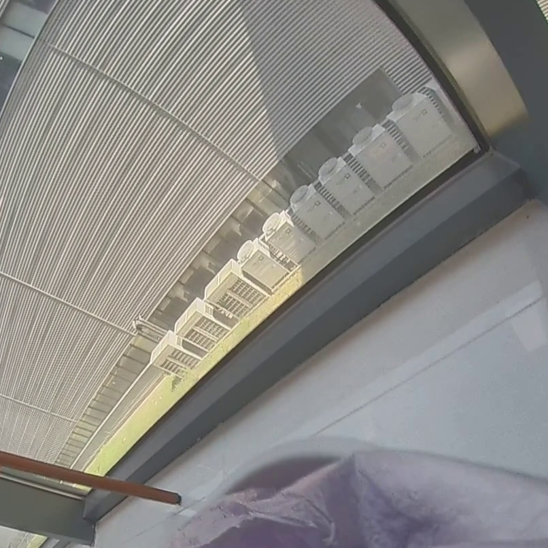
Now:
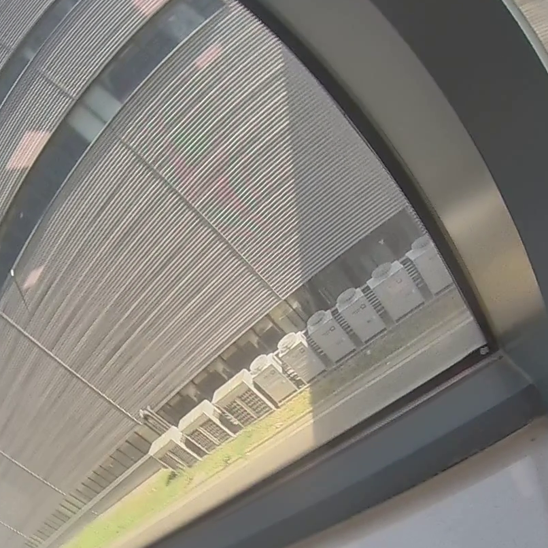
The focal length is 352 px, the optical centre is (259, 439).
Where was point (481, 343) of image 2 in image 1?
[471, 146]
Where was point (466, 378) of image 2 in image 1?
[458, 178]
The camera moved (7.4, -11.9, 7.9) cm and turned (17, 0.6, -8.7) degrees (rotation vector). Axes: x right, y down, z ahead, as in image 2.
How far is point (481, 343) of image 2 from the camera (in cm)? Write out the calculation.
Same point in image 1: (471, 146)
Lens distortion: too large to triangulate
Depth by eye ~ 34.6 cm
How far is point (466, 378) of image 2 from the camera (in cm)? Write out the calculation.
Same point in image 1: (458, 178)
Lens distortion: too large to triangulate
Depth by eye ~ 35.3 cm
